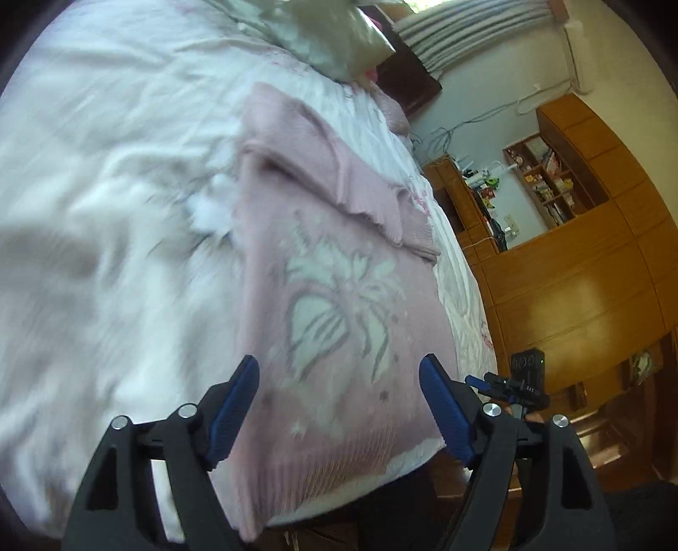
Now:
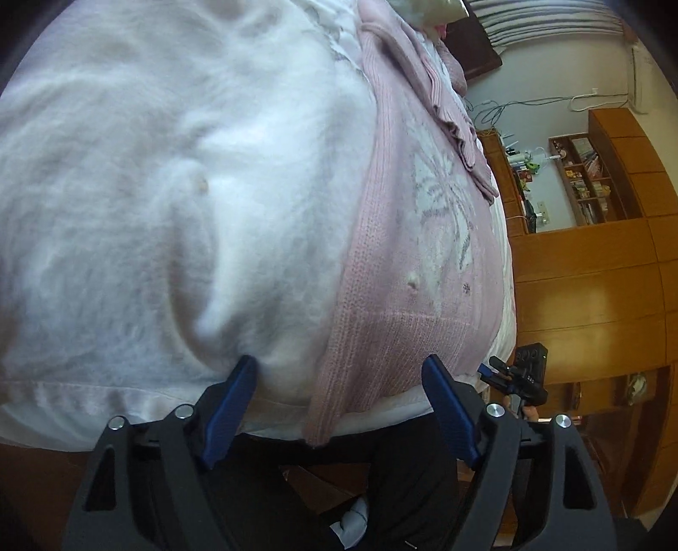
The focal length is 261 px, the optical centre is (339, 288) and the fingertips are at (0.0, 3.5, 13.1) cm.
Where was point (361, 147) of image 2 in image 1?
[221, 354]
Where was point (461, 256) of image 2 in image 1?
[373, 368]
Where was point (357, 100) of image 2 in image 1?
[211, 304]
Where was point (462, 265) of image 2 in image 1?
[375, 376]
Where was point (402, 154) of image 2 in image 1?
[269, 328]
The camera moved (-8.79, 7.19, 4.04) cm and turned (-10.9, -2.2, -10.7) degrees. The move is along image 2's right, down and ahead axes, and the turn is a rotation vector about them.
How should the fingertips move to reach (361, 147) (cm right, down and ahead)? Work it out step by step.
In image 1: (221, 354)
Lens distortion: too large to triangulate
Depth by eye ≈ 12.5 cm
Right of the camera ≈ 1.1 cm
Down from the camera ≈ -7.5 cm
Offset = (right, down, depth) − fingertips = (1.1, -7.5, 12.5) − (0.0, 3.5, 13.1) = (1.1, -11.0, -0.6) cm
Between the fingers? no
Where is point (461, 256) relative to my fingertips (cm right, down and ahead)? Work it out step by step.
In image 1: (373, 368)
Lens distortion: too large to triangulate
Depth by eye ≈ 24.1 cm
Right of the camera ≈ 12.2 cm
Down from the camera ≈ -3.2 cm
Offset = (right, down, depth) − fingertips = (12.2, -3.2, 24.1) − (0.0, 3.5, 13.1) = (12.2, -6.7, 11.0) cm
Between the fingers? no
